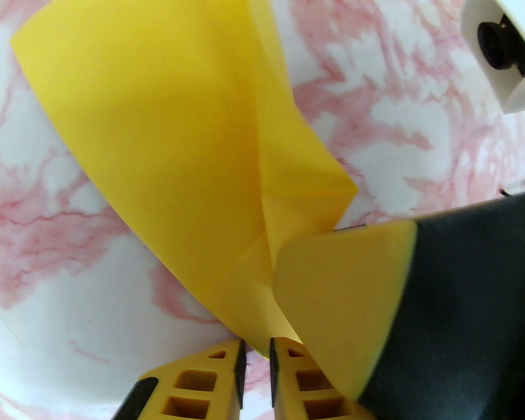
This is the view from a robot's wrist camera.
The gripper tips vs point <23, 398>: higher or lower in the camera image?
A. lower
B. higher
B. higher
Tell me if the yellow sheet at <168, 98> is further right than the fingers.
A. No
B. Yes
A. No
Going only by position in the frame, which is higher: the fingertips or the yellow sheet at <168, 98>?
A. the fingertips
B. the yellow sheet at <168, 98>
B. the yellow sheet at <168, 98>
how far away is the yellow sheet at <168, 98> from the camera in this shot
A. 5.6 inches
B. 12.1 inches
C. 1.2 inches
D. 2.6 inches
D. 2.6 inches
